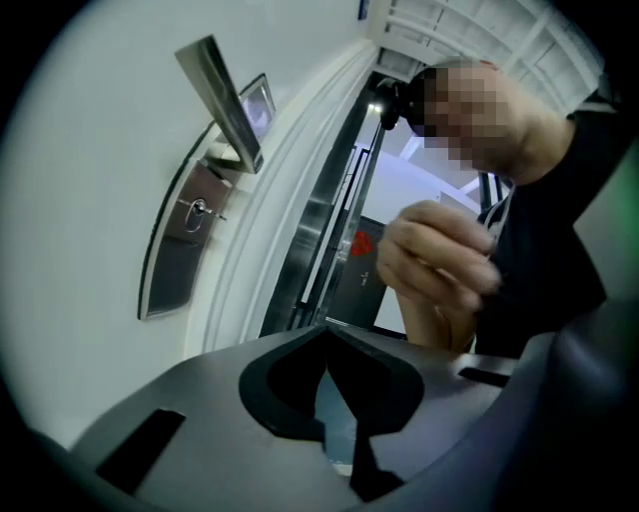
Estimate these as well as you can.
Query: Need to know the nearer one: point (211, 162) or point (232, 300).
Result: Point (211, 162).
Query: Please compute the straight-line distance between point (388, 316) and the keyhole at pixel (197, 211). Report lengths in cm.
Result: ~367.7cm.
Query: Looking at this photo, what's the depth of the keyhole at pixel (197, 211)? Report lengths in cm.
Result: ~12.9cm.
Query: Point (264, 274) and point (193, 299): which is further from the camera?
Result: Point (264, 274).
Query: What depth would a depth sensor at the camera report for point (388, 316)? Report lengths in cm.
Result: ~308.5cm.
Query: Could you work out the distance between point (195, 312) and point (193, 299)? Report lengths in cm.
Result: ~2.0cm.
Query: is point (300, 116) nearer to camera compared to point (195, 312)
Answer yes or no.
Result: No.
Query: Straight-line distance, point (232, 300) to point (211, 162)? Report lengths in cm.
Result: ~19.4cm.
